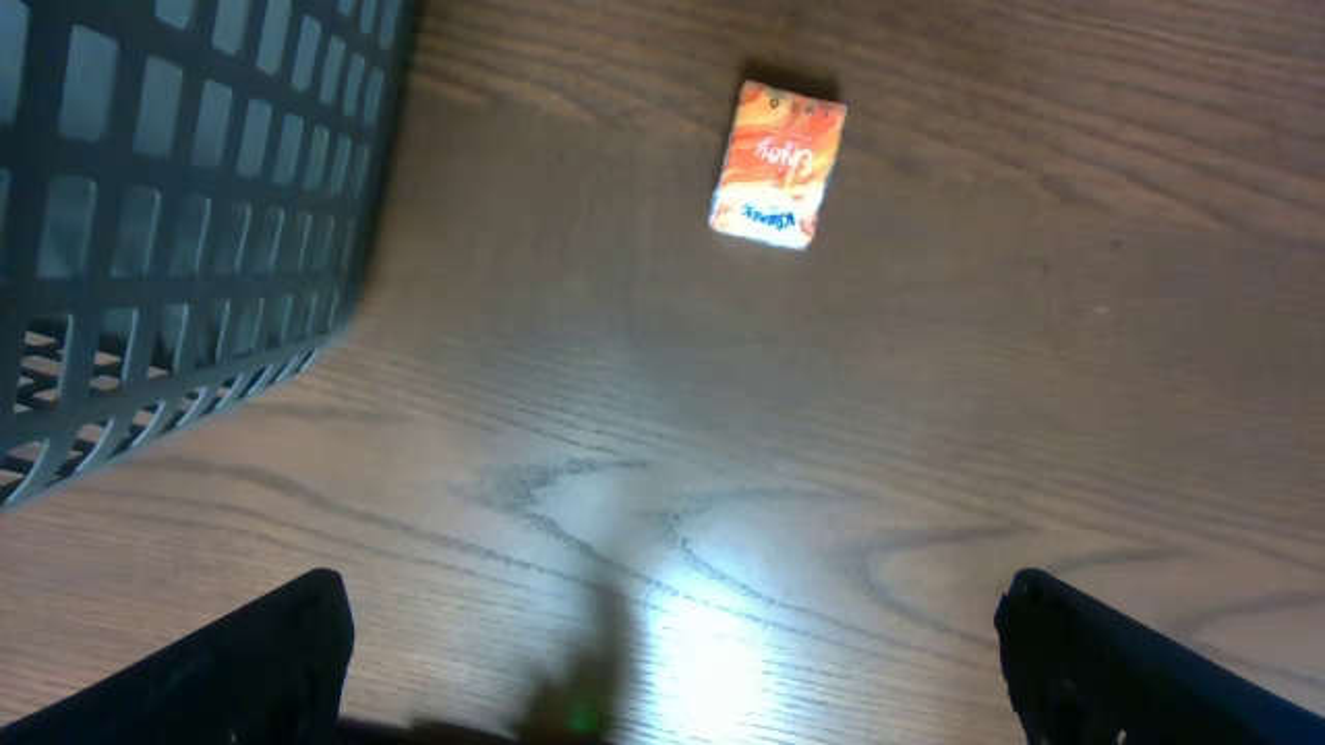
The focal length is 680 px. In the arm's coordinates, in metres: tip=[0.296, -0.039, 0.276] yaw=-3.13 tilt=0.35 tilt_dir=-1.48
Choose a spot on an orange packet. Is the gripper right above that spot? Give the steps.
Orange packet: pixel (783, 141)
Where the gripper would land: (679, 378)
Offset right in the picture: about 0.050 m
Offset up in the picture: about 0.123 m
Picture right, in the arm's axes = (cos(yaw), sin(yaw)) = (cos(-3.13), sin(-3.13)) = (-1.000, -0.012)
Picture up, in the arm's axes = (-sin(yaw), cos(yaw)) = (0.012, -1.000)
Move = offset right * picture right + offset up * picture up = 0.050 * (-1.000, -0.012) + 0.123 * (0.012, -1.000) = (-0.049, -0.124) m
Target = tip + move = (0.296, -0.039) + (-0.049, -0.124) = (0.247, -0.163) m
Length of the move = sqrt((-0.049)^2 + (-0.124)^2) = 0.133 m
Lined up (within 0.02 m)? 0.133 >= 0.02, so no
